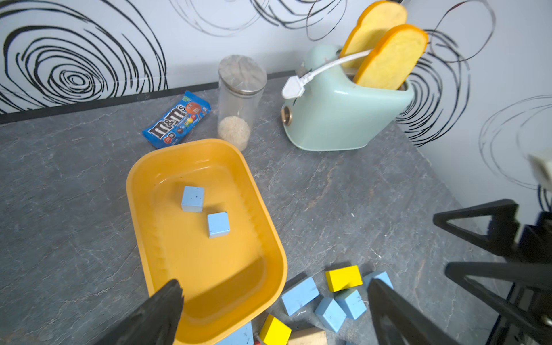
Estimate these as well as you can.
Is pixel (375, 312) nearer to the point the photo was taken from than pixel (326, 269)?
=> yes
Is pixel (67, 266) nearer to the point the photo was taken from than pixel (86, 17)?
=> yes
What's the z-distance of pixel (242, 333) from the camera? Answer in a sentence.
=> The camera sees pixel (242, 333) at a depth of 10.3 in.
In this picture, how far from the camera is pixel (144, 294)? Answer in a sentence.
=> Relative to the camera, pixel (144, 294) sits at a depth of 10.3 in.
How much distance separates the camera from pixel (138, 163)? Answer in a sentence.
=> From the viewpoint of this photo, pixel (138, 163) is 10.5 in away.
How far is pixel (86, 17) from pixel (144, 294)? Answer in a sentence.
=> Taking depth into account, pixel (86, 17) and pixel (144, 294) are 15.4 in apart.
Using depth, how far is pixel (67, 266) from pixel (375, 312)? Answer in a sentence.
=> Pixel (375, 312) lies at a distance from pixel (67, 266) of about 14.2 in.
